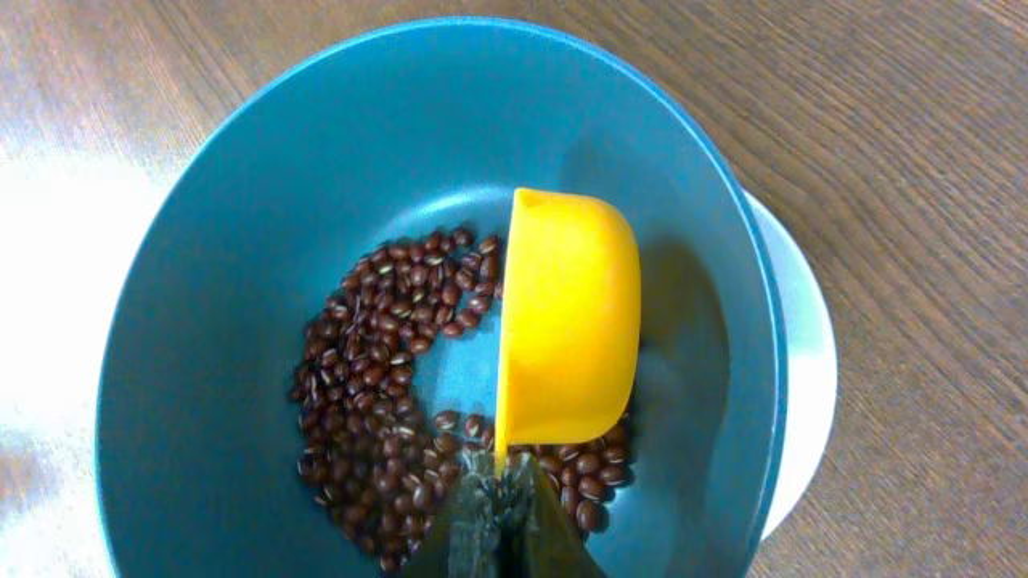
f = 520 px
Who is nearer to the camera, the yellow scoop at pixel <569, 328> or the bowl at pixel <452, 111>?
The yellow scoop, it seems.

